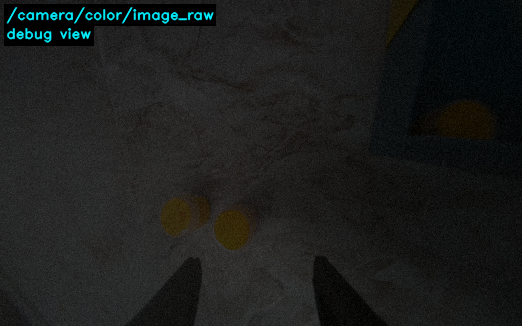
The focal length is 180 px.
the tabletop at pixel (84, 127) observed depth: 0.230 m
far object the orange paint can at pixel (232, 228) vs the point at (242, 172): the point at (242, 172)
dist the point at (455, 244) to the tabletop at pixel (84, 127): 0.397 m
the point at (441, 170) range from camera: 0.150 m
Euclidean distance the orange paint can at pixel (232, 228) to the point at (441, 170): 0.177 m
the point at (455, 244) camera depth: 0.143 m
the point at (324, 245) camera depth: 0.162 m
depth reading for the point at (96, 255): 0.209 m
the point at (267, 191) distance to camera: 0.177 m
